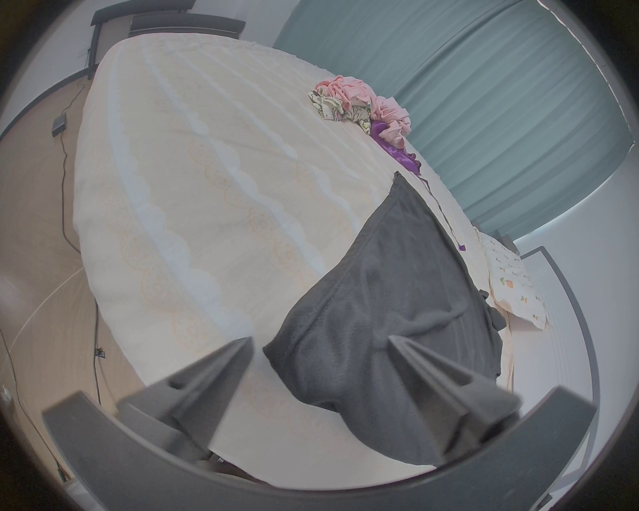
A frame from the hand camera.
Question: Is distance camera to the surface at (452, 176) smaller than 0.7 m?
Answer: No.

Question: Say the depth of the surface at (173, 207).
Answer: Roughly 89 mm.

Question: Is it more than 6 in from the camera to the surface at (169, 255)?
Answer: No.

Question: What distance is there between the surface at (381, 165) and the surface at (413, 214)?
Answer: 129 mm

